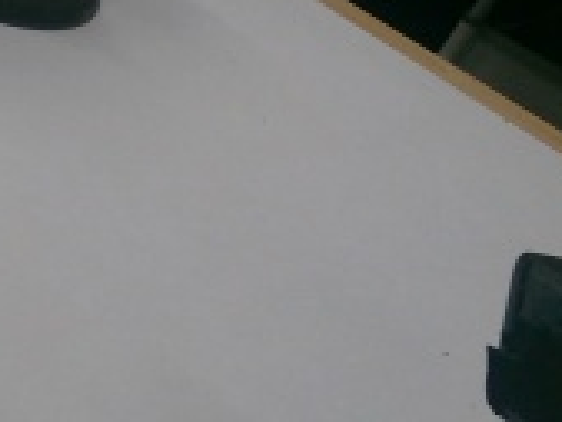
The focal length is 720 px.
the surface at [264, 297] camera depth ... 21.8 centimeters
the surface at [104, 61] camera depth ... 27.9 centimeters
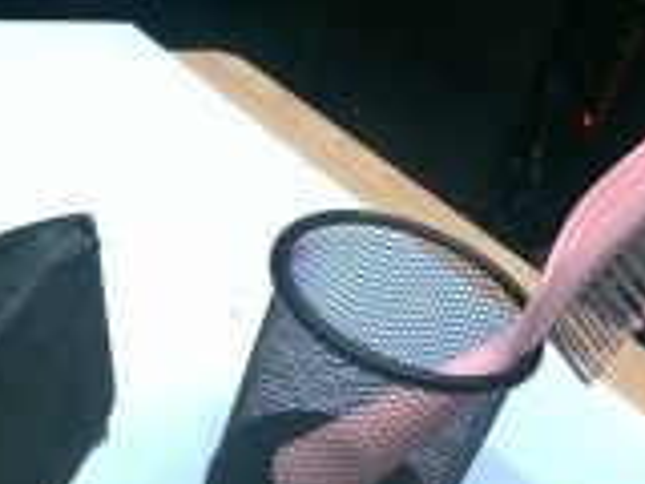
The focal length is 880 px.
the surface at [546, 219] camera depth ... 203.9 centimeters
the surface at [586, 98] camera depth ... 200.2 centimeters
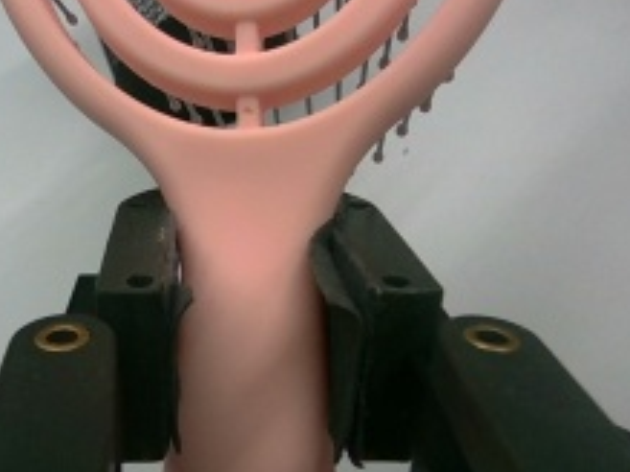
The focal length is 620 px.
the surface at [522, 76] camera depth ... 25.7 centimeters
the surface at [58, 56] camera depth ... 9.6 centimeters
